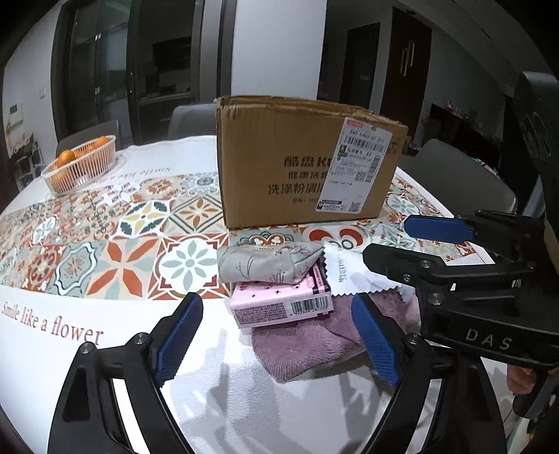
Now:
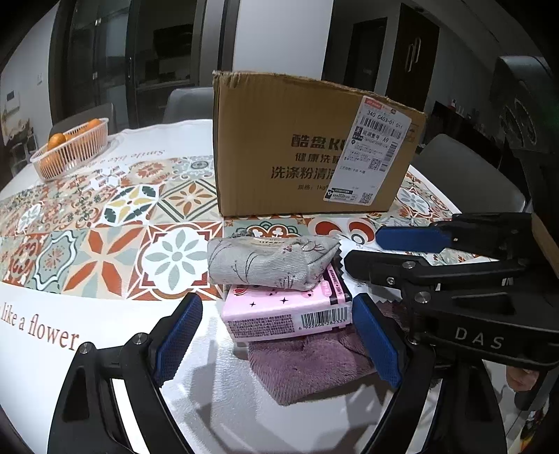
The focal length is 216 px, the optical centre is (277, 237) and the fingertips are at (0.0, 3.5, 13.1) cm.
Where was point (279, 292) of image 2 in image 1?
[274, 286]
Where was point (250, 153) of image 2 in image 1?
[249, 174]
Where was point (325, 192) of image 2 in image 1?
[316, 204]
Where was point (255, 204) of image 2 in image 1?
[255, 217]
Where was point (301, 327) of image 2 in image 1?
[292, 313]
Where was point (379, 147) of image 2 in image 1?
[363, 161]
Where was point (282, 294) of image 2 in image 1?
[276, 287]
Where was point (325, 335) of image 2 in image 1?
[313, 321]
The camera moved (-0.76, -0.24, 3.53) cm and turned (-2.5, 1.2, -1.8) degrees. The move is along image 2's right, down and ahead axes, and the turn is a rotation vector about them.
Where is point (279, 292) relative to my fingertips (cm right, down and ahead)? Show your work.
In image 1: (274, 286)
Lens distortion: small
Without the rotation = (274, 286) rotated by (2.5, -1.2, 1.8) degrees = (268, 276)
Parallax in y = 276 - 292 = -16 px
Pixels from centre = 276 - 237 = 39 px
Depth = (focal length × move down - pixels from centre × move ahead) / parallax = (216 × (-0.24) - 39 × 3.53) / (-16) = (-51.84 - 137.67) / (-16) = -189.51 / (-16) = 11.8 cm
Right of the camera = (x - centre x) × depth / focal length = (279 - 277) × 11.8 / 216 = 0.1 cm
Down from the camera = (y - centre y) × depth / focal length = (292 - 237) × 11.8 / 216 = 3.0 cm
From the fingertips = (right, down, depth) - fingertips = (0.1, 3.0, 11.8) - (0.0, 3.5, 13.1) = (0.1, -0.5, -1.3) cm
Would the fingertips close on that exact spot? yes
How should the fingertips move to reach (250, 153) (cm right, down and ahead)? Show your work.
In image 1: (249, 174)
Lens distortion: small
Without the rotation = (249, 174) rotated by (2.5, -1.2, 1.8) degrees = (246, 162)
Parallax in y = 162 - 153 = 9 px, too small to triangulate
Depth ≈ 18.1 cm
Right of the camera ≈ -2.4 cm
Down from the camera ≈ -7.5 cm
From the fingertips = (right, down, depth) - fingertips = (-2.4, -7.5, 18.1) - (0.0, 3.5, 13.1) = (-2.4, -11.0, 5.0) cm
Would the fingertips close on that exact spot? no
